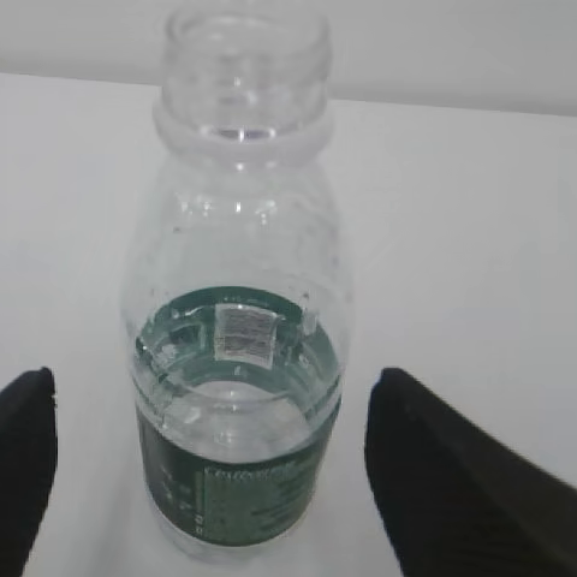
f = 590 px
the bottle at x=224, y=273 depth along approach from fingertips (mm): 171
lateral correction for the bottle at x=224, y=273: right
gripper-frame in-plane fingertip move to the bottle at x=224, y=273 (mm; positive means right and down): 11, 54
